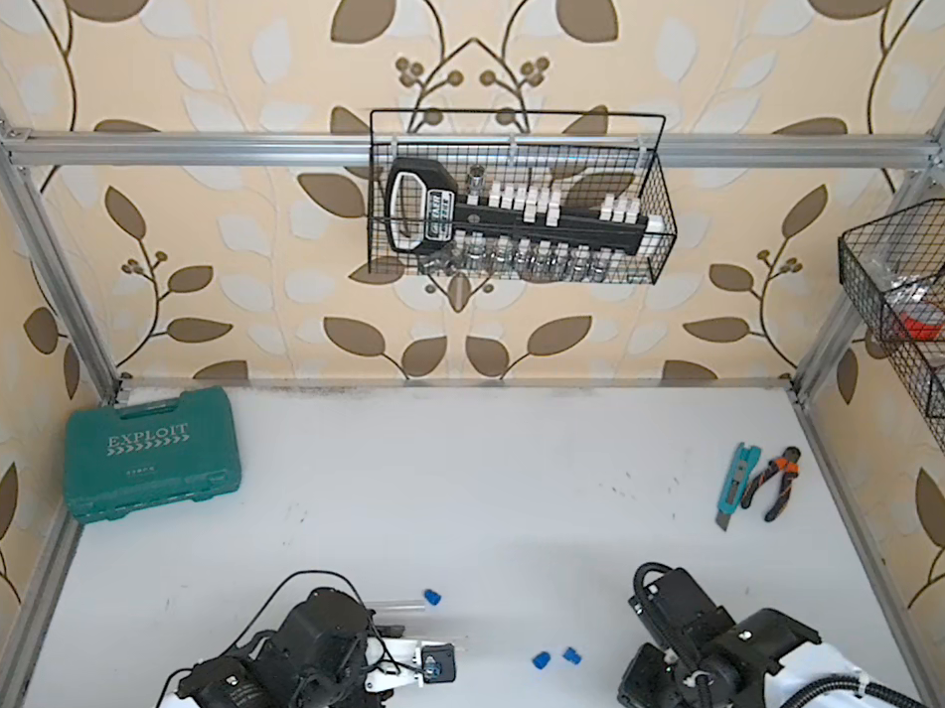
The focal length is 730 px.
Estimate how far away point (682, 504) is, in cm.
108.3
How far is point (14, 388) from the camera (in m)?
1.007
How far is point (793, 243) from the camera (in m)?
1.051
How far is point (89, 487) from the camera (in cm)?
103.7
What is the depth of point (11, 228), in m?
1.000
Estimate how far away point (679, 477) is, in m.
1.110
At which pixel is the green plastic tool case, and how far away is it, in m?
(130, 456), 1.074 m
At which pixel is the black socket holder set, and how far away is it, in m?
(424, 212), 0.863 m
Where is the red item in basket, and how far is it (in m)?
(922, 321), 0.820 m
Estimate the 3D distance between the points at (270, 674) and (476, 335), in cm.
72.5
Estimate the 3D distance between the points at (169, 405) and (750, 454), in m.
0.906
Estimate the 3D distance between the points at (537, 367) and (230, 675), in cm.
80.5
